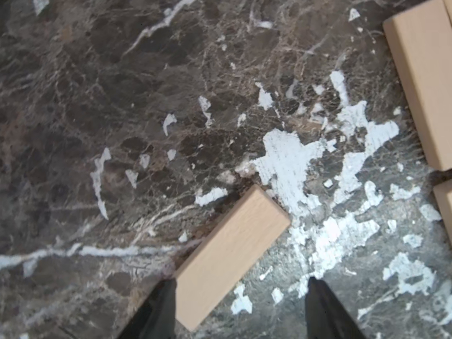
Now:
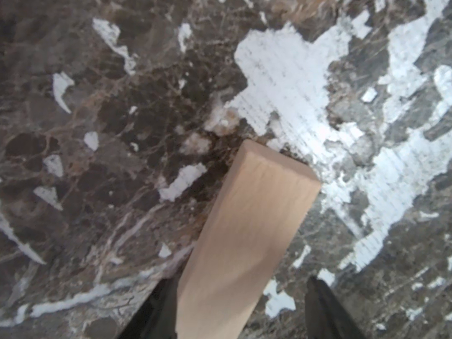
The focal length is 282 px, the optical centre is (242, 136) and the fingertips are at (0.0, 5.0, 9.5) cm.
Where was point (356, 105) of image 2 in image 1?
[320, 186]
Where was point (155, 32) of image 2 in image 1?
[227, 112]
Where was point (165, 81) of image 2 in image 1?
[223, 137]
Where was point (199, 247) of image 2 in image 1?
[204, 243]
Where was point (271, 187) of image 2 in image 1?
[260, 217]
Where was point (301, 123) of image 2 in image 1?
[288, 186]
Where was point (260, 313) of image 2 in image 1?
[227, 307]
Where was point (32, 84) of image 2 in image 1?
[154, 114]
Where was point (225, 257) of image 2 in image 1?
[217, 256]
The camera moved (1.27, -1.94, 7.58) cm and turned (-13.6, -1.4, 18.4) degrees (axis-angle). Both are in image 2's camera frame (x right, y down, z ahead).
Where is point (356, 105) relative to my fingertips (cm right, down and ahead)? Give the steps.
Match in image 1: (320, 186)
Lens distortion: small
Without the rotation = (320, 186) rotated by (13.6, 1.4, -18.4) degrees = (328, 91)
Parallax in x = 328 - 356 = -28 px
Pixels from centre = 328 - 242 = 86 px
Depth = (focal length * move right - pixels from centre * move ahead) / parallax = (282 * 1.27 - 86 * 7.58) / (-28) = (358.14 - 651.88) / (-28) = -293.74 / (-28) = 10.5 cm
Right of the camera = (x - centre x) * depth / focal length = (356 - 242) * 10.5 / 282 = 4.2 cm
Down from the camera = (y - centre y) * depth / focal length = (105 - 136) * 10.5 / 282 = -1.2 cm
Offset = (right, down, depth) - fingertips = (4.2, -1.2, 10.5) - (0.0, 5.0, 9.5) = (4.2, -6.2, 1.0) cm
Between the fingers? no
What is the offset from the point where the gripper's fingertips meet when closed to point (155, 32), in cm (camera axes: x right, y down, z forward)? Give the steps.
Match in image 1: (227, 112)
Lens distortion: small
Without the rotation = (227, 112) rotated by (13.6, 1.4, -18.4) degrees = (215, 48)
Parallax in x = 215 - 155 = 60 px
Pixels from centre = 215 - 242 = -27 px
Depth = (focal length * move right - pixels from centre * move ahead) / parallax = (282 * 1.27 - (-27) * 7.58) / 60 = (358.14 - (-204.66)) / 60 = 562.8 / 60 = 9.4 cm
Right of the camera: about -2.9 cm
Down from the camera: about -3.3 cm
Offset = (right, down, depth) - fingertips = (-2.9, -3.3, 9.4) - (0.0, 5.0, 9.5) = (-2.9, -8.3, -0.1) cm
Between the fingers? no
